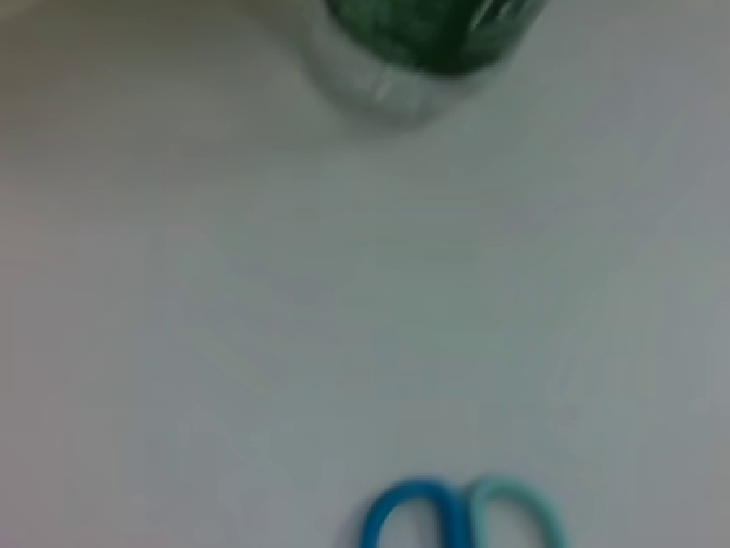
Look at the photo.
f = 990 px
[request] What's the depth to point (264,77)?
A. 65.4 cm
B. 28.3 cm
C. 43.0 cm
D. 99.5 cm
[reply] B
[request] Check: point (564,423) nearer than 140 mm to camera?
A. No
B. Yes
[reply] A
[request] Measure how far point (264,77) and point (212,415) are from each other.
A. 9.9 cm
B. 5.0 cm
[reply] A
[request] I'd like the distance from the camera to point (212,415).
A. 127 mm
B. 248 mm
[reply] B
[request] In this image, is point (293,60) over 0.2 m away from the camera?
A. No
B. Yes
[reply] B
